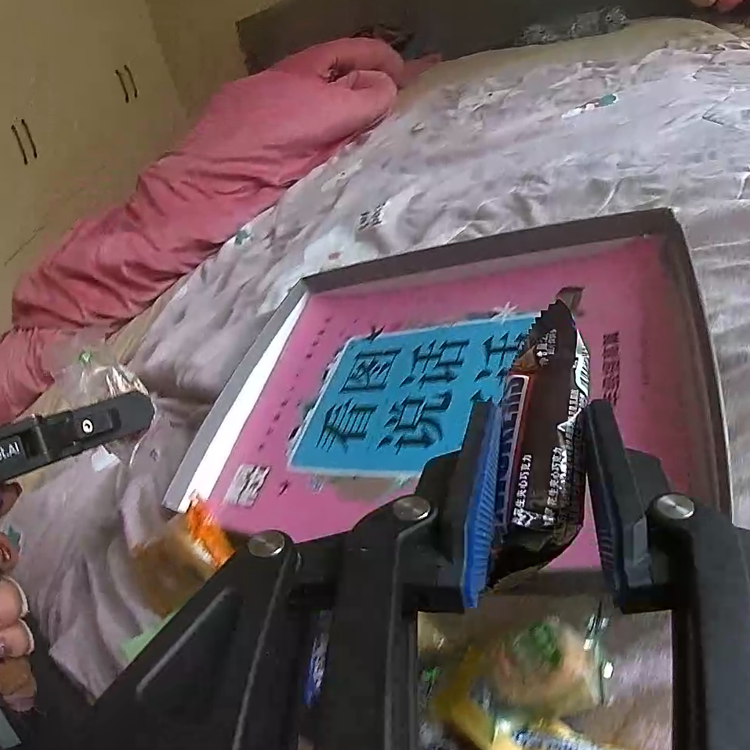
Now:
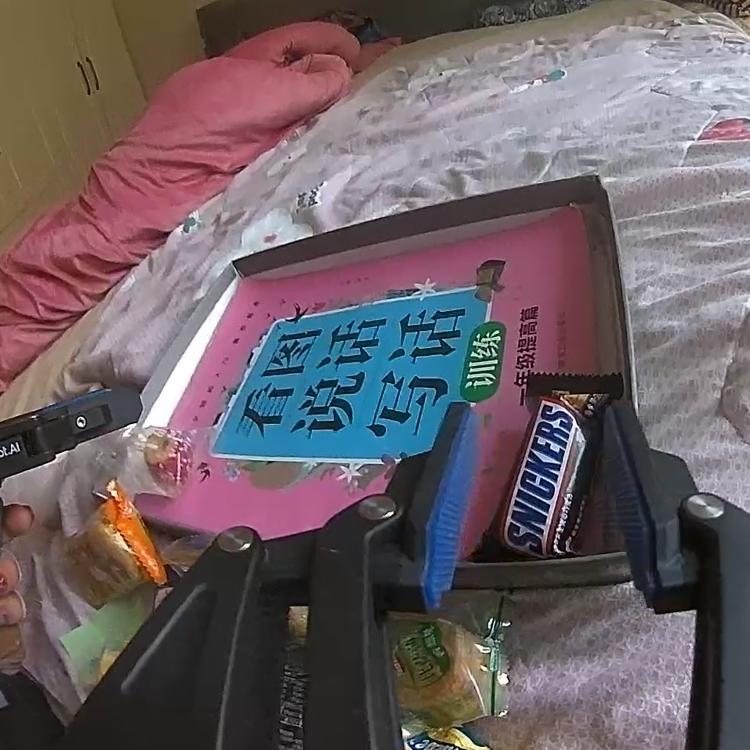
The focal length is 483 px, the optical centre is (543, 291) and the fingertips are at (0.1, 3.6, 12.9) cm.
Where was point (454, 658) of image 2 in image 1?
[564, 654]
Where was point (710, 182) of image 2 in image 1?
out of view
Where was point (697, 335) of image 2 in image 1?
out of view
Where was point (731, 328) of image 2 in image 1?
out of view
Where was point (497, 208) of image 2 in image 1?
[572, 236]
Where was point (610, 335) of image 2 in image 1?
[690, 360]
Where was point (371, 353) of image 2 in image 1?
[456, 373]
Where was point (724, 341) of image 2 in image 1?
out of view
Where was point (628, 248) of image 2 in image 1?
[700, 277]
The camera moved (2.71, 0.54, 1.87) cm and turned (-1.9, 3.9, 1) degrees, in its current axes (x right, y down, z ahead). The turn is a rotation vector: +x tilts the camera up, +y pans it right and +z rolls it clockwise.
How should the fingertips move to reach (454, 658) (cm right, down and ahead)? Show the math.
Same point in image 1: (564, 654)
Lens distortion: too large to triangulate
Depth by eye ≈ 11.2 cm
Right of the camera ≈ -2.7 cm
Down from the camera ≈ 11.0 cm
Offset = (right, down, depth) - fingertips = (-2.7, 11.0, 11.2) - (0.1, 3.6, 12.9) = (-2.8, 7.4, -1.7) cm
Between the fingers? no
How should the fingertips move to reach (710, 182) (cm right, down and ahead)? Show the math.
Same point in image 1: out of view, so can't triangulate
Depth by eye ≈ 30.7 cm
Right of the camera ≈ 11.3 cm
Down from the camera ≈ -7.3 cm
Offset = (right, down, depth) - fingertips = (11.3, -7.3, 30.7) - (0.1, 3.6, 12.9) = (11.2, -10.9, 17.8) cm
Between the fingers? no
